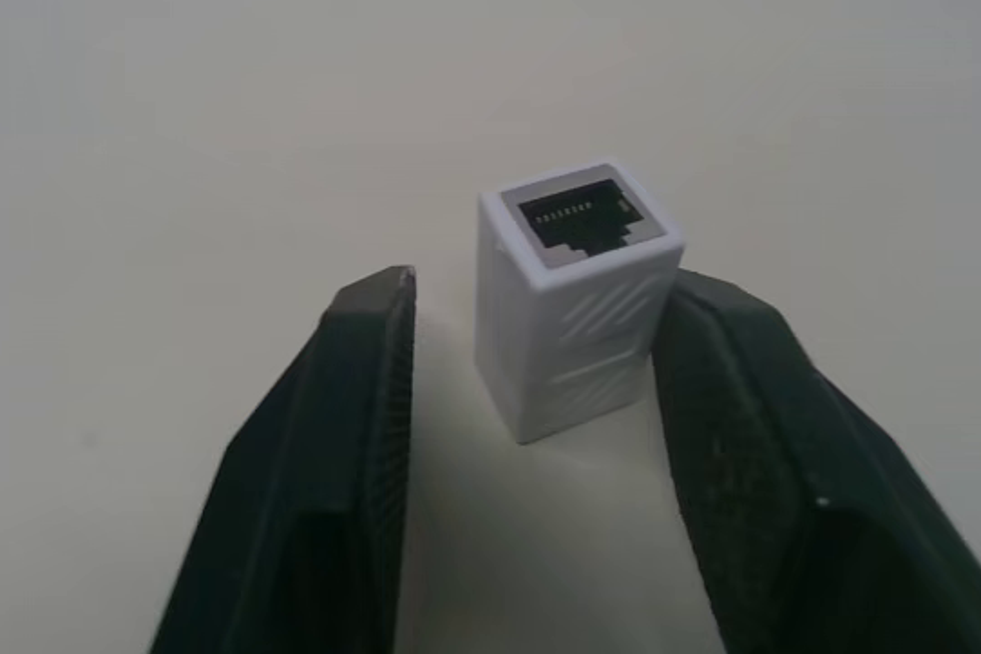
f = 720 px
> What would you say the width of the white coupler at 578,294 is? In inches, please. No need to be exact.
1 inch
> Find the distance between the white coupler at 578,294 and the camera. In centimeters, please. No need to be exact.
8 centimeters
